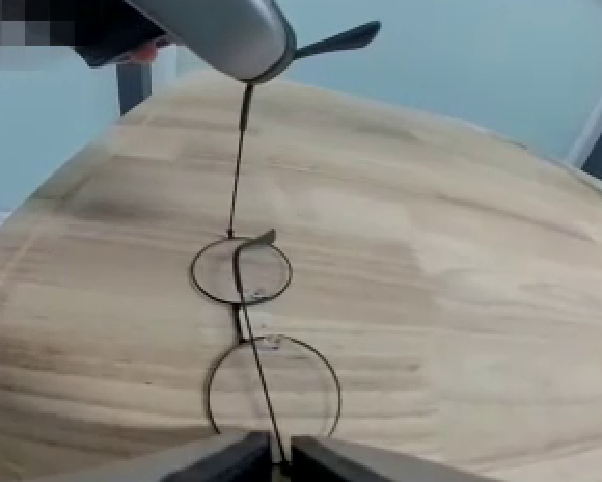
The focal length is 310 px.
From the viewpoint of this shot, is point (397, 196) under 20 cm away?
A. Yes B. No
B

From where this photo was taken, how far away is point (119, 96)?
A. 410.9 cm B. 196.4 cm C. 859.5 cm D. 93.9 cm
D

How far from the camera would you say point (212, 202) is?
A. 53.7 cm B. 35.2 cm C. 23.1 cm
C

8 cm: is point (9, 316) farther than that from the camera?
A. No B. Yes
B

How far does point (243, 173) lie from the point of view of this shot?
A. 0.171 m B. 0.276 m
B

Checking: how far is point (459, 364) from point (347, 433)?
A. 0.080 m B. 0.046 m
A

